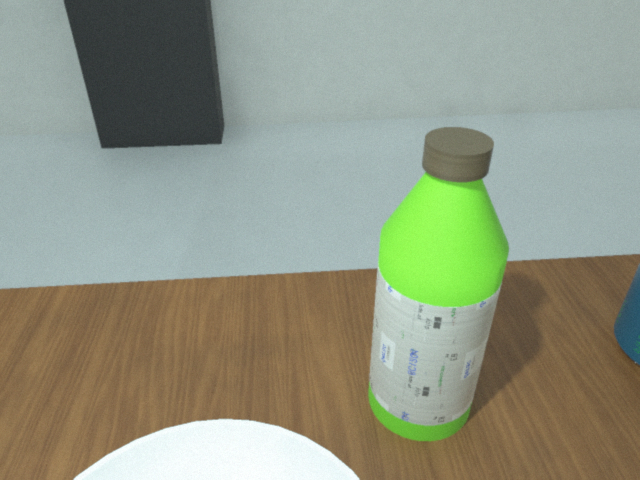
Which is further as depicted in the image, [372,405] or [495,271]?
[372,405]

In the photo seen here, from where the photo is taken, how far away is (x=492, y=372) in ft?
1.159

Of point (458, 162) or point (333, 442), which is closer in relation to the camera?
point (458, 162)

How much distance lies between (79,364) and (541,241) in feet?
6.206

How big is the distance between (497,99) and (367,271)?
278.4 cm

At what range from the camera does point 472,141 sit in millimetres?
236

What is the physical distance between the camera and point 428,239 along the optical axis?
9.56 inches

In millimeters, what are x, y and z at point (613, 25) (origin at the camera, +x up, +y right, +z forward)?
(1112, 1521, 2774)

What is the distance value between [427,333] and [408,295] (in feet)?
0.076

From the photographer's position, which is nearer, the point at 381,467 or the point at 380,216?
the point at 381,467

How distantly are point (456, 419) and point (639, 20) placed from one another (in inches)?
125.17

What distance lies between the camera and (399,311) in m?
0.265

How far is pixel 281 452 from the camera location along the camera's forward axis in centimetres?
26.5

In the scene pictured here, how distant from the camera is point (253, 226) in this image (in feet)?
6.770

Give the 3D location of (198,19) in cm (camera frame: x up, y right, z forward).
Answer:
(96.1, -52.9, 233.2)

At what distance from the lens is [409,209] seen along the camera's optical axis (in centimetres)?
25.1

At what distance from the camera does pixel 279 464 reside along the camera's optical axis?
26.6 centimetres

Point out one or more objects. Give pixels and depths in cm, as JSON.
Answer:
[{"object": "bottle", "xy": [437, 290], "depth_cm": 24.7}]
